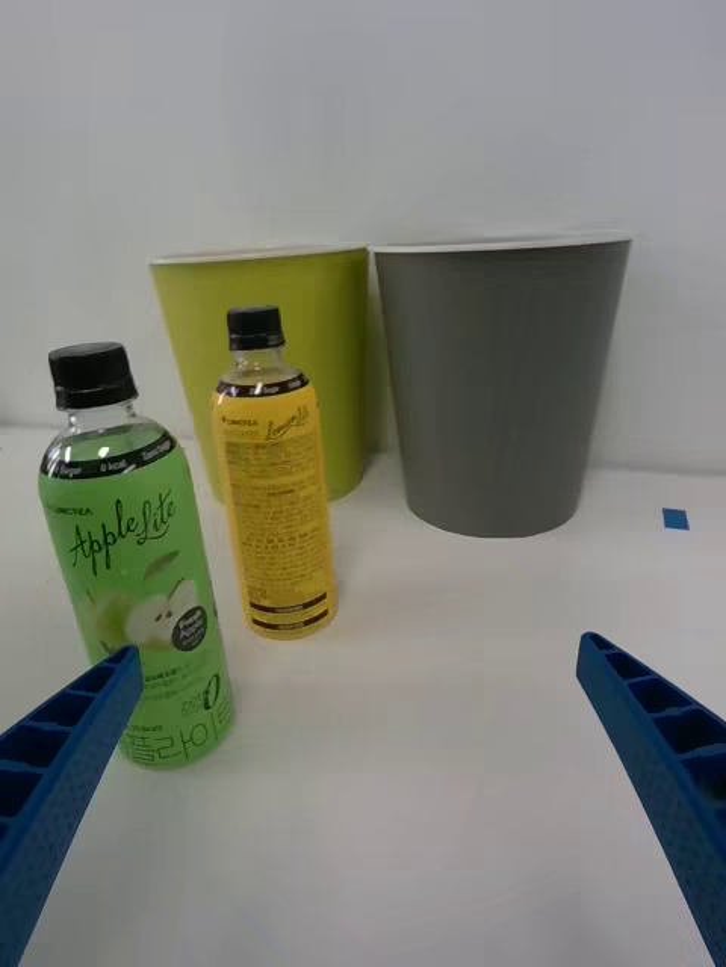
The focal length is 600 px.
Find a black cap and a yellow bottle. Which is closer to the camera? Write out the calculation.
Black cap: at (86, 373), depth ≈ 23.2 cm
Yellow bottle: at (265, 428), depth ≈ 32.7 cm
Compare the depths: 23.2 < 32.7
Closer: black cap
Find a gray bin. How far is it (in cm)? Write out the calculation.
Pixel: (498, 381)
Edge pixels: (393, 395), (600, 382)
Size in the image = √((600 - 393)² + (395 - 382)²) = 207 px
Physical size ≈ 16.2 cm
Depth = focal length × physical size / size in the image = 600 × 16.2 / 207 = 47.0 cm
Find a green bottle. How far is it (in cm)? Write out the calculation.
Pixel: (120, 508)
Edge pixels: (62, 571), (200, 537)
Size in the image = √((200 - 62)² + (571 - 537)²) = 142 px
Physical size ≈ 6.0 cm
Depth = focal length × physical size / size in the image = 600 × 6.0 / 142 = 25.4 cm
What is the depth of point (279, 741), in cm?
31.3
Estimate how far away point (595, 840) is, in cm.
25.4
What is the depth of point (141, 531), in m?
0.246
